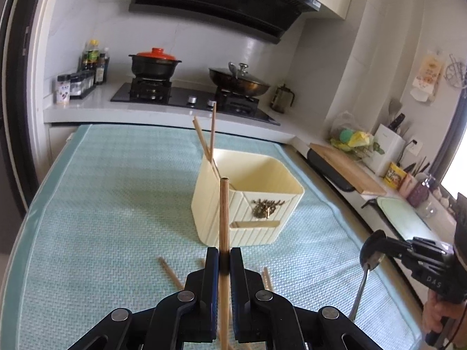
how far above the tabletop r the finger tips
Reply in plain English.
The drop is 181mm.
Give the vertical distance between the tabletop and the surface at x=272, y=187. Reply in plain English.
Its height is 76mm.
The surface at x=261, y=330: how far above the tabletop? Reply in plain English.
Its height is 217mm.
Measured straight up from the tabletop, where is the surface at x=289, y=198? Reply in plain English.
It's 118mm up.
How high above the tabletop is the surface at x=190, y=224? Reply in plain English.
It's 0mm up.
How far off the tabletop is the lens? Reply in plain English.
The camera is at 285mm.
